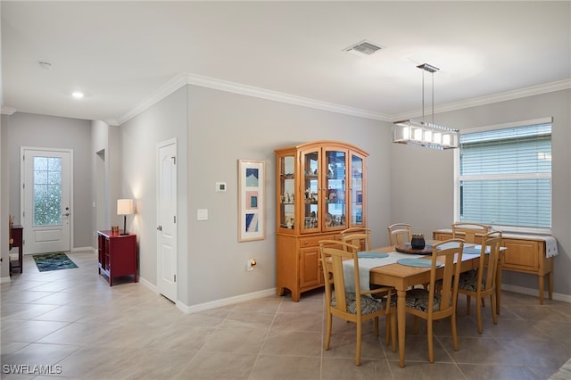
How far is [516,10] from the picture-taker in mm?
2645

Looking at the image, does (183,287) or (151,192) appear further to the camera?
(151,192)

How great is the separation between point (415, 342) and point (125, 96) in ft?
15.4

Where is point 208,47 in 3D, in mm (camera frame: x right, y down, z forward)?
(-713, -1315, 3264)

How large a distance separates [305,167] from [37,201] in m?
6.61

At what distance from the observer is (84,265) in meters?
6.74

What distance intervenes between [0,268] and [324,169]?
5145 mm

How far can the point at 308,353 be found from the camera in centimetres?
304

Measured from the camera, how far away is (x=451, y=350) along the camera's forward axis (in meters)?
3.09

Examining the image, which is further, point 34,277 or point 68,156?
point 68,156

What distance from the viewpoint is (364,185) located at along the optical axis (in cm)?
528

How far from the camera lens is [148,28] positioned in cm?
288

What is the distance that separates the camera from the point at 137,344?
10.6 feet

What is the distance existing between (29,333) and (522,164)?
244 inches

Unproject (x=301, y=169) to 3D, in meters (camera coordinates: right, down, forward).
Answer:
(0.20, -0.26, 4.55)

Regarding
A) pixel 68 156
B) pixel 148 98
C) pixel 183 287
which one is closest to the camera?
pixel 183 287

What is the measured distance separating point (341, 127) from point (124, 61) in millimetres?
3257

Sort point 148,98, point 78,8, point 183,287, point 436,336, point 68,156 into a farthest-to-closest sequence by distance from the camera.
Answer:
point 68,156 > point 148,98 > point 183,287 > point 436,336 > point 78,8

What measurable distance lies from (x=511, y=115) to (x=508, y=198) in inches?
45.4

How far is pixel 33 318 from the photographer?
3943 millimetres

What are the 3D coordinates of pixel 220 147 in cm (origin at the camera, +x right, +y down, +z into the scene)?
(-79, -52, 432)

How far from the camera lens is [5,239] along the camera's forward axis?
215 inches

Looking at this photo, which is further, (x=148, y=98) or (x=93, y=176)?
(x=93, y=176)
